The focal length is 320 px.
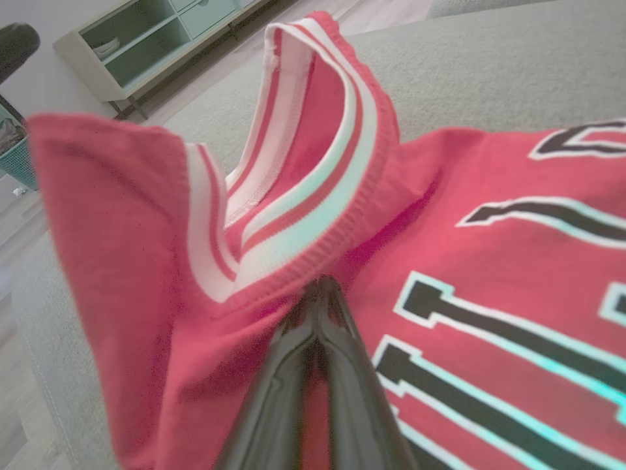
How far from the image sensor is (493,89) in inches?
7.24

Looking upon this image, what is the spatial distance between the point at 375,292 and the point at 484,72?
0.577 feet

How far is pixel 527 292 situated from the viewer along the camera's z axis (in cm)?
7.7

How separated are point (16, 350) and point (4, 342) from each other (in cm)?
10.5

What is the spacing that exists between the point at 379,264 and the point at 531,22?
0.240 meters

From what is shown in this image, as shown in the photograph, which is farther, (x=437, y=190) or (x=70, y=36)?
(x=70, y=36)

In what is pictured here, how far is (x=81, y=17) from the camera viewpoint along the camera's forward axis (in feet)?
5.817

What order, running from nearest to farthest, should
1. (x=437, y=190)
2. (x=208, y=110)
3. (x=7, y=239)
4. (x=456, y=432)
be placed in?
(x=456, y=432)
(x=437, y=190)
(x=208, y=110)
(x=7, y=239)

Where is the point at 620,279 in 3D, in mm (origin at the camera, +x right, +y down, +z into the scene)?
(69, 10, 69)

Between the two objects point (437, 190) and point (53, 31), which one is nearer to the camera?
point (437, 190)

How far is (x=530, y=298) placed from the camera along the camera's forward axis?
7.6cm

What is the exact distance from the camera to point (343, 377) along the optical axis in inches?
2.50

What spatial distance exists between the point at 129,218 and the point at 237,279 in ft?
0.119

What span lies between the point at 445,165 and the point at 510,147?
0.076 ft

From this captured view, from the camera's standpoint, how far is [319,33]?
14.0 cm

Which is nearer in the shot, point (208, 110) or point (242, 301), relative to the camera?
point (242, 301)

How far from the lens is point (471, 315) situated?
80 mm

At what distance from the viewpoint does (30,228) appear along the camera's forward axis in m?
1.441

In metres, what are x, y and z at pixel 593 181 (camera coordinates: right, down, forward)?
(0.072, -0.014, 0.082)

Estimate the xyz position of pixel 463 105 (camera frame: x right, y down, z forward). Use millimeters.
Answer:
(84, -73, 185)

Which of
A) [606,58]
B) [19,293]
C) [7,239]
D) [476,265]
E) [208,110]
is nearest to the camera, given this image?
[476,265]

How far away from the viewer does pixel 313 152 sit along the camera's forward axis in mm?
157

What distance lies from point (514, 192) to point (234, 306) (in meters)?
0.089
